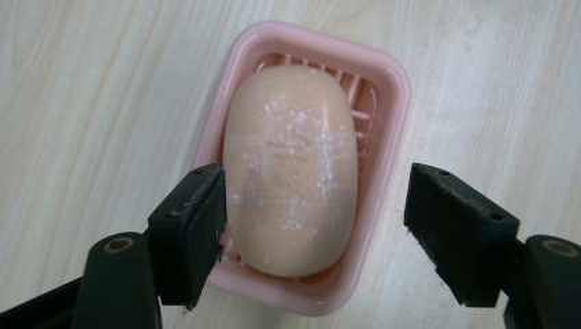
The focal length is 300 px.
how far behind the spot at (100, 280), depth-wise, is the spot at (400, 187)? Reply in plain English.
=> The additional distance from the camera to the spot at (400, 187), beyond the spot at (100, 280), is 107 mm.
From the camera, how far is the spot at (562, 145)? Reply in plain English.
=> The distance between the lens and the spot at (562, 145) is 161 mm.
For this image, is the spot at (30, 115) less than 110 mm away from the camera? (Y/N)
=> N
Let me know the depth of the pink soap dish at (392, 108). Reply in plain English.
=> In this image, the depth of the pink soap dish at (392, 108) is roughly 133 mm.
How far is the spot at (77, 124) away from the pink soap dish at (392, 108)? Reply in plain English.
=> Between the spot at (77, 124) and the pink soap dish at (392, 108), the distance is 169 mm.
Need depth of the spot at (77, 124) from the camera. Reply in plain English.
=> The spot at (77, 124) lies at roughly 166 mm from the camera.
I wonder if the spot at (318, 156) is further away from the camera than the spot at (108, 133). (Y/N)
=> N
